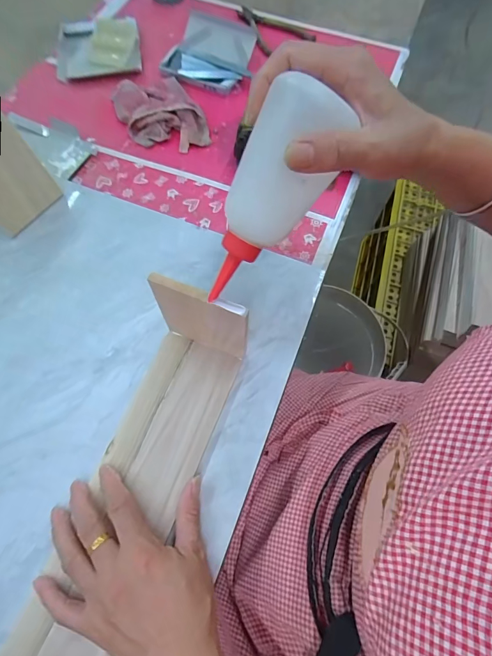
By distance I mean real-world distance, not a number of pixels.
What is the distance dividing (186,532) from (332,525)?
126mm

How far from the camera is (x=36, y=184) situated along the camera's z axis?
1.495ft

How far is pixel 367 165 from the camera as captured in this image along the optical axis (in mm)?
224

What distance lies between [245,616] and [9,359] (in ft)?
1.168

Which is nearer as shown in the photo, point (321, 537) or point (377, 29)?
point (321, 537)

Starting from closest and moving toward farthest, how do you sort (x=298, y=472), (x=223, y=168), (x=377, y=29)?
(x=298, y=472) → (x=223, y=168) → (x=377, y=29)

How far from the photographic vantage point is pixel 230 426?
1.201 feet

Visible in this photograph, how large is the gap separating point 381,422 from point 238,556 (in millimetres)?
218

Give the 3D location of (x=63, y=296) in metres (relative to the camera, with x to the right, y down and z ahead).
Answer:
(-0.210, -0.036, 0.417)

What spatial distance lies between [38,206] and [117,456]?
0.330 metres

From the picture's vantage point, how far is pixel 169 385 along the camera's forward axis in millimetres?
372

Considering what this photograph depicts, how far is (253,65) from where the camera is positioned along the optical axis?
2.110 ft

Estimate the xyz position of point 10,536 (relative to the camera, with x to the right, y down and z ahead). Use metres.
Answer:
(-0.210, 0.186, 0.324)

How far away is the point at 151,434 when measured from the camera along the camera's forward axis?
0.351 metres

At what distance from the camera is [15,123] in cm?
53.9

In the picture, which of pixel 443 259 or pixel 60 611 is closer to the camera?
pixel 60 611

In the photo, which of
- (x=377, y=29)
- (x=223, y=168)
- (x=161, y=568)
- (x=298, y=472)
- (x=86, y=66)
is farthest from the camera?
(x=377, y=29)

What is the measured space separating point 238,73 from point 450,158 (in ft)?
1.514

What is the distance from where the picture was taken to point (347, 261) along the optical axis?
127.2 cm

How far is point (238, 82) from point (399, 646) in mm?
687

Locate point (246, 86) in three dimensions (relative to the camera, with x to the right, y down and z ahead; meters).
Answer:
(0.001, -0.393, 0.591)

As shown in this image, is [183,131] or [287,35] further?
[287,35]

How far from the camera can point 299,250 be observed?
462 millimetres
